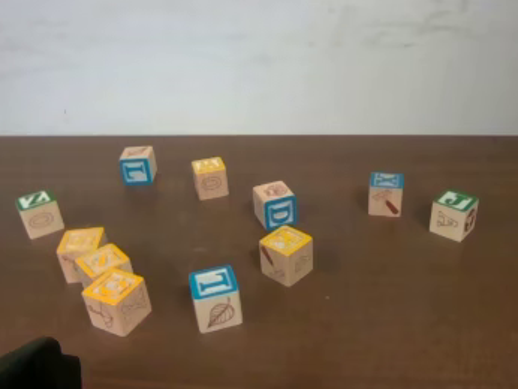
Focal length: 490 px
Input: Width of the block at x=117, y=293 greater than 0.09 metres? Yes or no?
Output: no
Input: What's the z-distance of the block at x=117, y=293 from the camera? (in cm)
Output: 32.4 centimetres
